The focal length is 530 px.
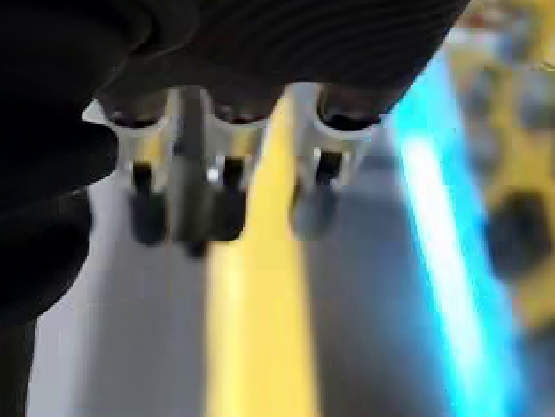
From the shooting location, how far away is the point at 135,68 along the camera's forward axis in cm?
7.6

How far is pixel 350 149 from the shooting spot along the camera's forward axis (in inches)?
5.30

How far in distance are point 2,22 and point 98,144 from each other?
0.015m

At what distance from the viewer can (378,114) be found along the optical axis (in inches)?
4.49

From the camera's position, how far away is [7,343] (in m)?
0.057

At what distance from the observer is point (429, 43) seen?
0.083 m

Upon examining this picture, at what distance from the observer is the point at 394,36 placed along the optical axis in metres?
0.078

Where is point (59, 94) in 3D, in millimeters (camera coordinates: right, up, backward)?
(-21, 11, -50)

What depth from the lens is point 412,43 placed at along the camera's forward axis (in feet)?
0.264

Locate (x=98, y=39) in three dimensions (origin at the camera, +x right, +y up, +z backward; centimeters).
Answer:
(-1.7, 1.6, -5.1)

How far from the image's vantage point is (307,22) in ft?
0.237

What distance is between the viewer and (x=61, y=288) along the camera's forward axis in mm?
58

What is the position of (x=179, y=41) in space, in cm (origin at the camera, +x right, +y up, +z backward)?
(-1.0, 1.8, -5.9)
